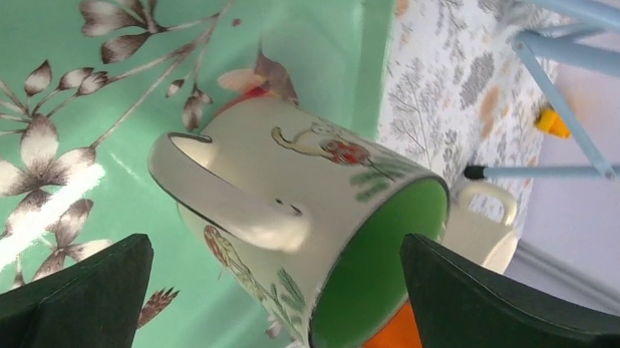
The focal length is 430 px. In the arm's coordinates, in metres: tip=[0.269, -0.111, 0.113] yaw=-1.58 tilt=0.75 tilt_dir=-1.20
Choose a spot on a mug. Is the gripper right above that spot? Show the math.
Mug: pixel (305, 201)
Spot straight below the gripper: (265, 227)
Error right in the picture ≈ 0.027 m
Error up in the picture ≈ -0.006 m (measured in the arm's xy plane; from this camera angle, the point appears above the landing spot)
Picture right, in the arm's axes = (cos(yaw), sin(yaw)) = (cos(-1.58), sin(-1.58)) = (-0.009, -1.000)
Picture up, in the arm's axes = (-sin(yaw), cos(yaw)) = (1.000, -0.009)
Move = error right * picture right + error up * picture up = 0.027 * (-0.009, -1.000) + (-0.006) * (1.000, -0.009) = (-0.006, -0.027) m
New position = tip + move = (0.269, -0.111) + (-0.006, -0.027) = (0.263, -0.138) m
Distance to move = sqrt((-0.006)^2 + (-0.027)^2) = 0.028 m
Lined up (within 0.02 m)? 0.028 >= 0.02, so no
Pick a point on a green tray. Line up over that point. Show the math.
Green tray: pixel (3, 188)
Spot straight below the gripper: (265, 227)
Error right in the picture ≈ -0.065 m
Error up in the picture ≈ -0.004 m
Picture right, in the arm's axes = (cos(yaw), sin(yaw)) = (cos(-1.58), sin(-1.58)) = (-0.009, -1.000)
Picture up, in the arm's axes = (-sin(yaw), cos(yaw)) = (1.000, -0.009)
Move = error right * picture right + error up * picture up = -0.065 * (-0.009, -1.000) + (-0.004) * (1.000, -0.009) = (-0.003, 0.065) m
New position = tip + move = (0.269, -0.111) + (-0.003, 0.065) = (0.266, -0.046) m
Distance to move = sqrt((-0.003)^2 + 0.065^2) = 0.065 m
Lined up already (within 0.02 m)? 0.065 >= 0.02, so no
